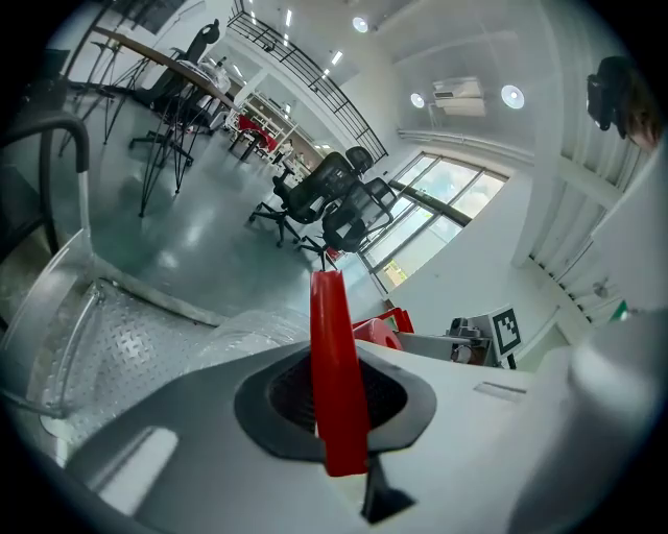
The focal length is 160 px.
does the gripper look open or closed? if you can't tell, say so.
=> can't tell for sure
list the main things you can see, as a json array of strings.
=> ["long red object", "office chairs", "tables", "window", "ceiling lights", "railing", "shelves", "black and white square marker", "metal plate with a raised pattern", "person"]
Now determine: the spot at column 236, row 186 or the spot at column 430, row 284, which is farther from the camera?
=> The spot at column 430, row 284.
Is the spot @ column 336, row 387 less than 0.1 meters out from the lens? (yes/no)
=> Yes.
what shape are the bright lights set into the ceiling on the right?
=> round
